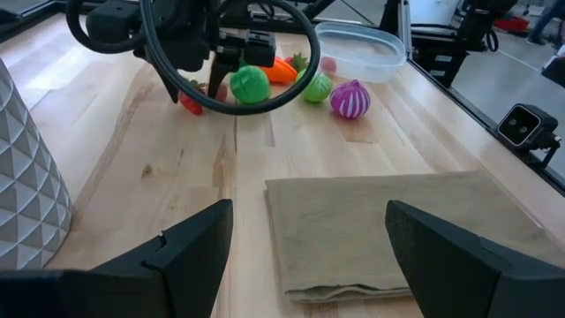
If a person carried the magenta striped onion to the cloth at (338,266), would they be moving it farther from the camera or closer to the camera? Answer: closer
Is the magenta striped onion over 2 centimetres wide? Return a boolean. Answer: true
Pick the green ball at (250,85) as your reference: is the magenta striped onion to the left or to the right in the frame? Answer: right
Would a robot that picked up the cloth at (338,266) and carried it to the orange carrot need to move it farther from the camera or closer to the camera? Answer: farther
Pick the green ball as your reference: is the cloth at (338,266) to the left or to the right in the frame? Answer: right
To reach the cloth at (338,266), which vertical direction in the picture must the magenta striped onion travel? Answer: down
